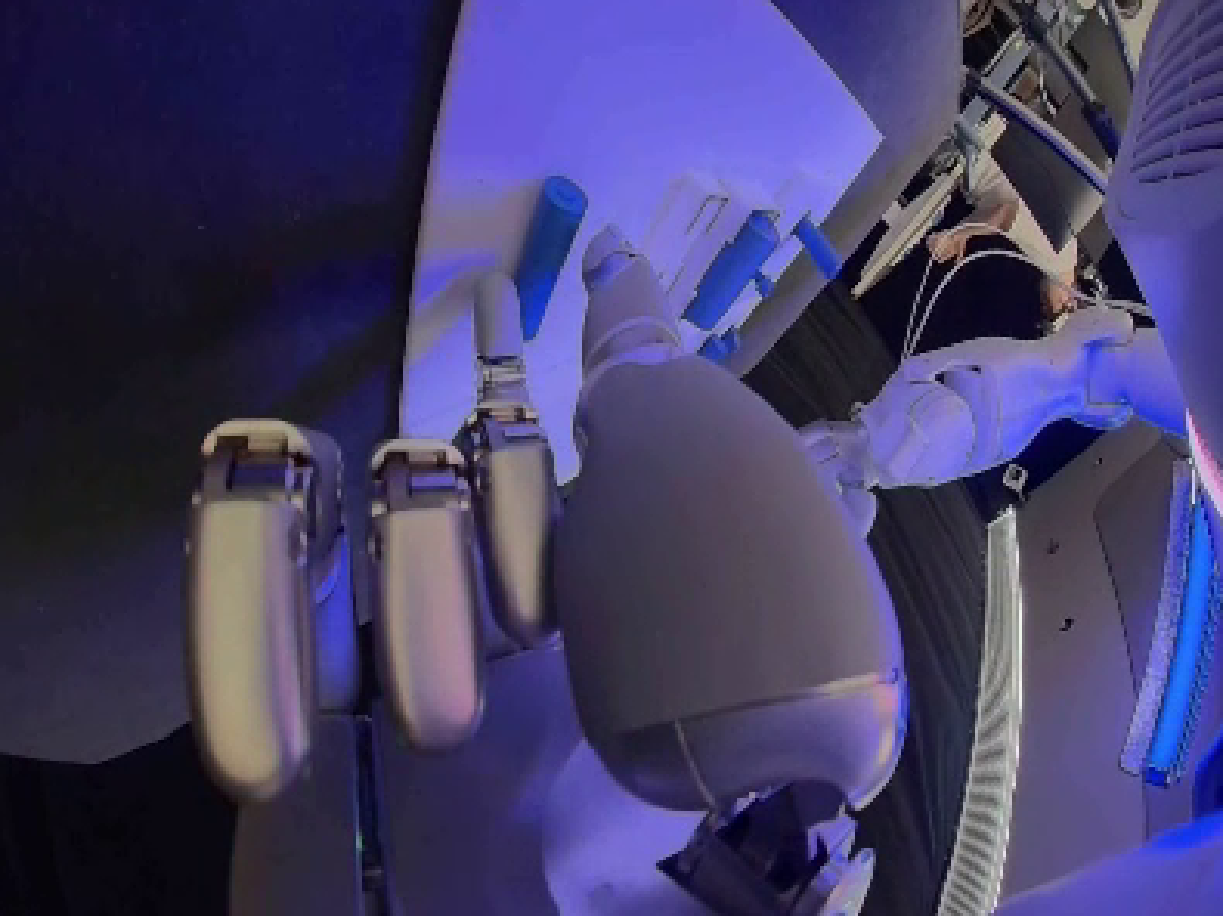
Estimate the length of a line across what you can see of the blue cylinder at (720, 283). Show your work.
True size ≈ 6.4 cm
Edge pixels: (690, 321), (772, 220)
Apparent size = sqrt((772 - 690)^2 + (321 - 220)^2) = 130 px
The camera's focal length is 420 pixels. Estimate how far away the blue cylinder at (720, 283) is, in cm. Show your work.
Distance = focal length * true size / apparent size = 420 * 6.4 / 130 = 20.7 cm
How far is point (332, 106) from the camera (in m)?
0.072
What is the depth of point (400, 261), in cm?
11.5
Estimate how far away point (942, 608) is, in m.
1.247
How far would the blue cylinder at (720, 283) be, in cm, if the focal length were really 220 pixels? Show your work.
Distance = focal length * true size / apparent size = 220 * 6.4 / 130 = 10.8 cm
